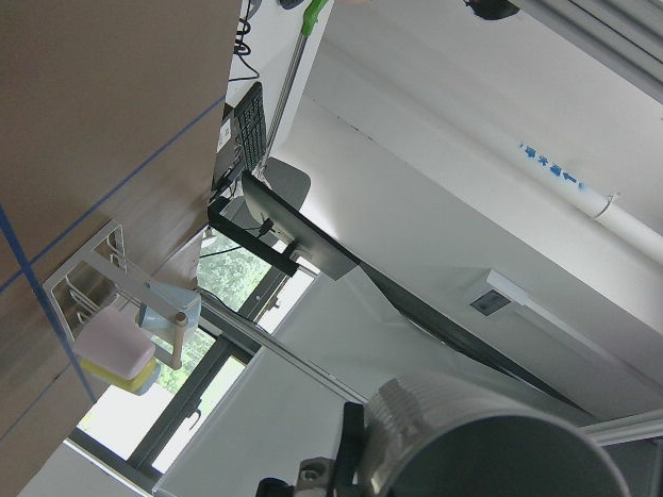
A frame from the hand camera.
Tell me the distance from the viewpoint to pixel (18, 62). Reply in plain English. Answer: Maybe 0.39 metres.
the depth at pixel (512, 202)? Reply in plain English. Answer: About 2.46 metres from the camera.
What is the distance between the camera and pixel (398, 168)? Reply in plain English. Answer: That's 2.45 metres.
